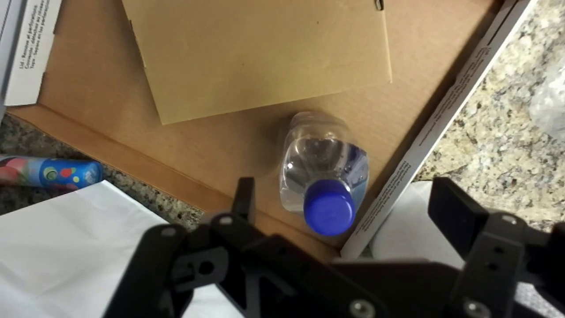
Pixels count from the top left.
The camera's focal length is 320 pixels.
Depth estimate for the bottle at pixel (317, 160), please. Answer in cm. It's about 22.3 cm away.
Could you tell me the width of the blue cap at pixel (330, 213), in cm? 3.0 cm
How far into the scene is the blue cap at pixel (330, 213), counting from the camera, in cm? 18.6 cm or so.
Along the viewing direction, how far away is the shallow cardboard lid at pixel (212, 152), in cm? 36.7 cm or so.
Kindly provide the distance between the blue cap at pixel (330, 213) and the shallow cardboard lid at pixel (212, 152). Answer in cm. ~21.5 cm
